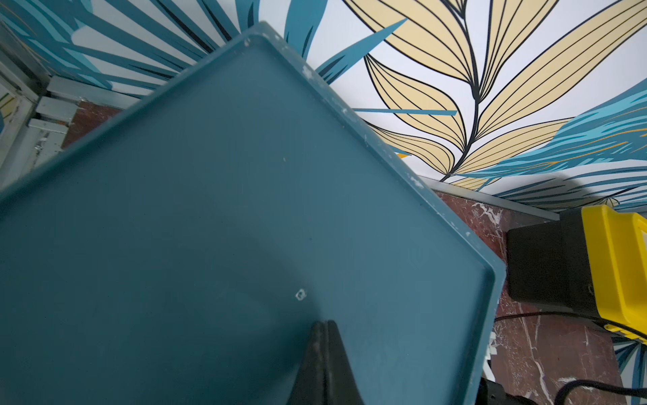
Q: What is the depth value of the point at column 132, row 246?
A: About 91 millimeters.
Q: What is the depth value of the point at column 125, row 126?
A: About 100 millimeters.
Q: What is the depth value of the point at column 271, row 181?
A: About 114 millimeters.
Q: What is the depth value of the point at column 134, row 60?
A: About 260 millimeters.
